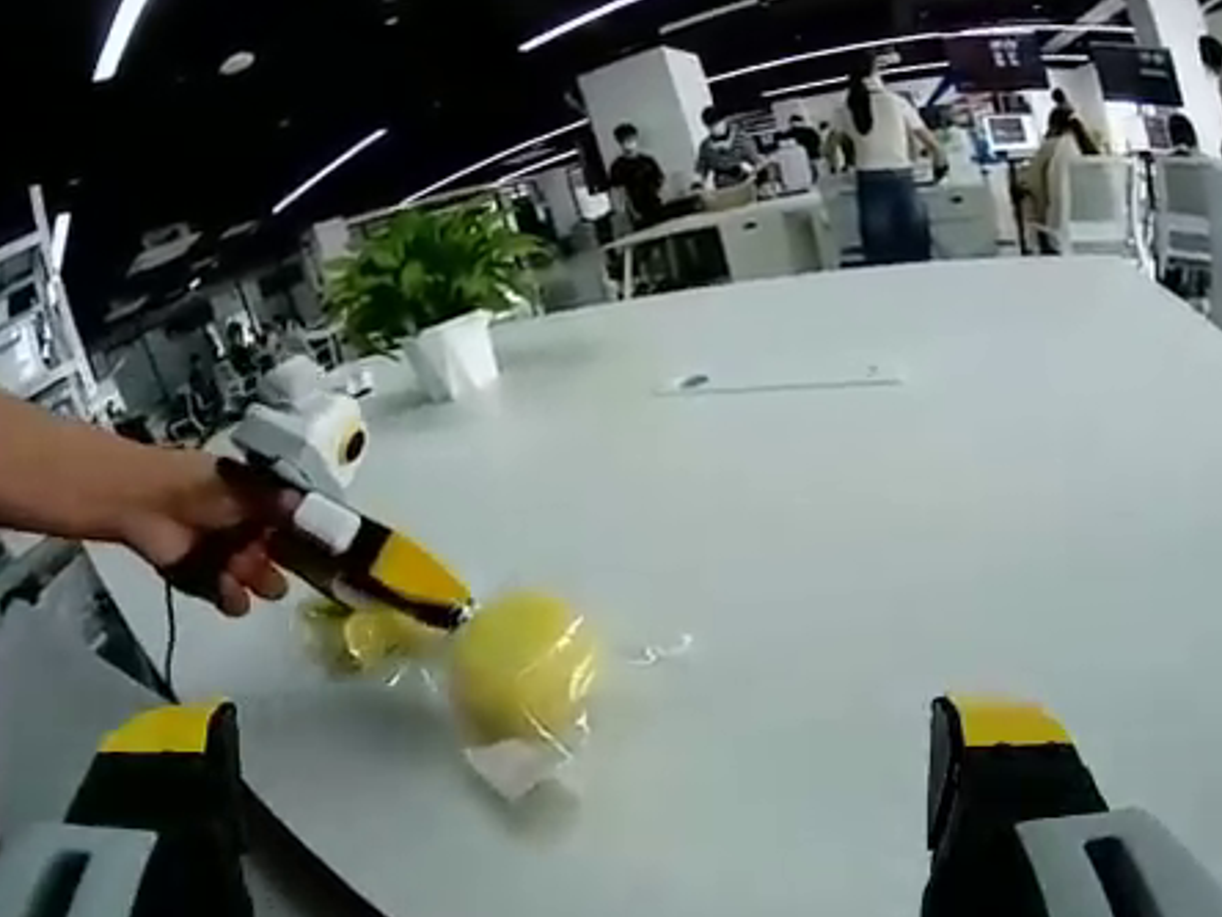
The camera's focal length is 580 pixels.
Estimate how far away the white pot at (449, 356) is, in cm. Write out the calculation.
Physical size: about 14.6 cm
Edges: (415, 375), (495, 345)
Size in pixels = sqrt((495 - 415)^2 + (375 - 345)^2) = 85 px
Depth = focal length * physical size / size in pixels = 580 * 14.6 / 85 = 99.6 cm
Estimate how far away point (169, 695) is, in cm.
37.3
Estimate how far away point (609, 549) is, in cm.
41.6
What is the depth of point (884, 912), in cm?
13.2
